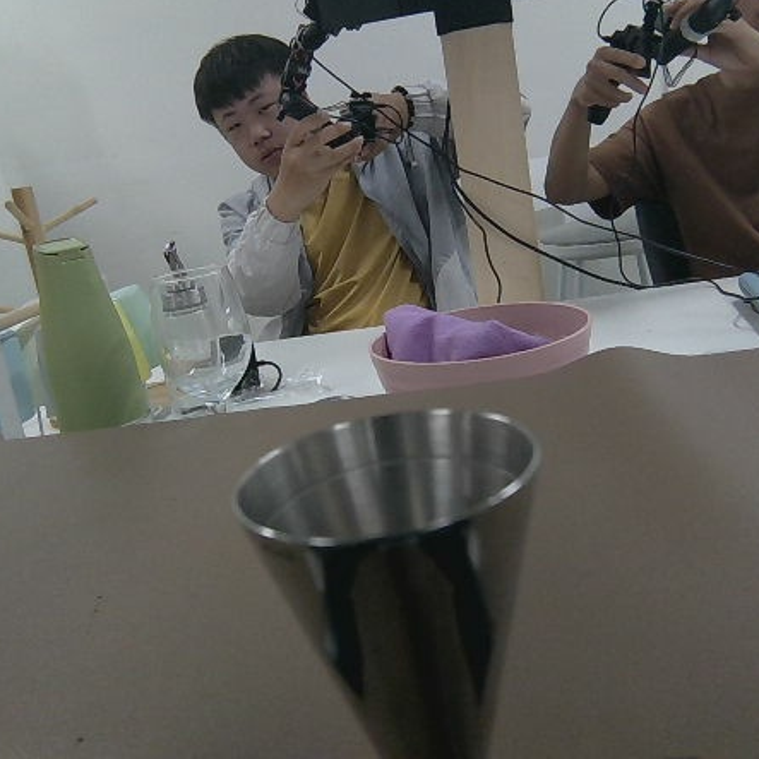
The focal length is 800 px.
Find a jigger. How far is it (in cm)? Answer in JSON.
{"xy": [393, 571], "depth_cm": 10.4}
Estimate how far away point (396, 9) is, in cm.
104.0
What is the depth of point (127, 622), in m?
0.314
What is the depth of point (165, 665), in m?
0.282
